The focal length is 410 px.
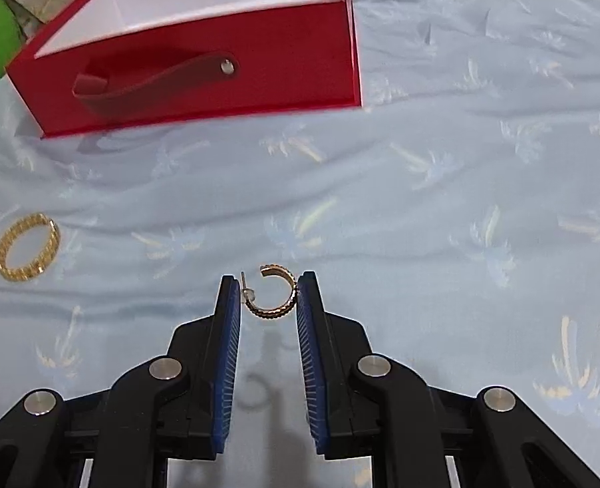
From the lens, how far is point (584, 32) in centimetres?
35.4

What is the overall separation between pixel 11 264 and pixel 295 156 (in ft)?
0.740

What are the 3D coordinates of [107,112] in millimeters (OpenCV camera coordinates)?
(-161, -107, 305)

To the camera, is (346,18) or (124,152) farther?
(124,152)

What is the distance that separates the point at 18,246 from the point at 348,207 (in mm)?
243

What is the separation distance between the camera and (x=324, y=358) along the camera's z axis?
8.8cm

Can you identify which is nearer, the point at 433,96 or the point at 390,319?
the point at 390,319

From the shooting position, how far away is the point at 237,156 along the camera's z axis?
0.292 metres

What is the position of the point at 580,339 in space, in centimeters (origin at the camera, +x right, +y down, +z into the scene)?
(14.0, 5.3, 16.8)

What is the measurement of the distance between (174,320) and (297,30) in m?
0.207

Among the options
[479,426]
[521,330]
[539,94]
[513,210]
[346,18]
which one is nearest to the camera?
[479,426]

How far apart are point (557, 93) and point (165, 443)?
371 millimetres

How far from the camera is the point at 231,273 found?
8.89 inches

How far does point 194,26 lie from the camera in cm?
26.0

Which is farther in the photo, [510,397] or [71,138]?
[71,138]

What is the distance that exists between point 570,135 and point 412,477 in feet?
0.978

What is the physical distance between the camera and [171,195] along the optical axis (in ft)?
0.899

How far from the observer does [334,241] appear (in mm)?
231

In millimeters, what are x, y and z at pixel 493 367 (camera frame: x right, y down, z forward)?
(90, 59, 171)

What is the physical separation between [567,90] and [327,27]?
0.735 feet

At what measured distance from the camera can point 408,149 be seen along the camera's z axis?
270mm

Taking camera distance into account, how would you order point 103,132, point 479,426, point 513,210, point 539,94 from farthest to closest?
point 103,132 → point 539,94 → point 513,210 → point 479,426

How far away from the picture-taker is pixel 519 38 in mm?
350
